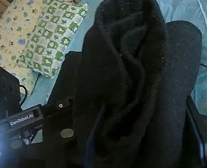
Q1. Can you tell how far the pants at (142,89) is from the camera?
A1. 9.8 cm from the camera.

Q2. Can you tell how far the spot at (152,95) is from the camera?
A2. 9.4 cm from the camera.

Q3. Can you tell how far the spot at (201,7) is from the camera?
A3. 15.8 cm from the camera.

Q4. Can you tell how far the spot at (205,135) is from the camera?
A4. 7.1 cm from the camera.

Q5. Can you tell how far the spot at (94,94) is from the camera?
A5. 10.9 cm from the camera.

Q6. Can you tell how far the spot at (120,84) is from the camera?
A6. 9.8 cm from the camera.

